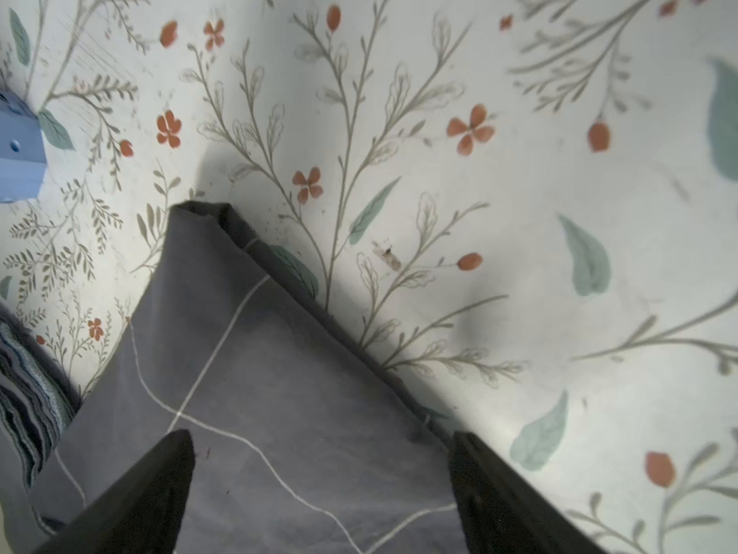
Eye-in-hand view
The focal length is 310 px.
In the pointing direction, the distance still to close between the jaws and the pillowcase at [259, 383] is 1.4 in.
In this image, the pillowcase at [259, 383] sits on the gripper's left.
